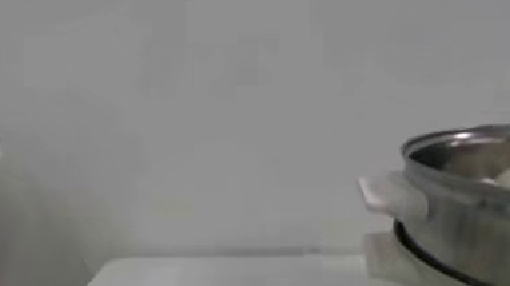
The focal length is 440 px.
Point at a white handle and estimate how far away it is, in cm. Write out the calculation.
Pixel: (394, 198)
Edges: (365, 201), (422, 193)
Span in pixels = √((422 - 365)² + (201 - 193)²) = 58 px
Actual span ≈ 4.2 cm
Depth = focal length · actual span / span in pixels = 440 · 4.2 / 58 = 31.9 cm
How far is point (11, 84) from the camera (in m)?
0.673
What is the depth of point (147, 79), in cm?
65.2
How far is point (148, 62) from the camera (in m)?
0.644
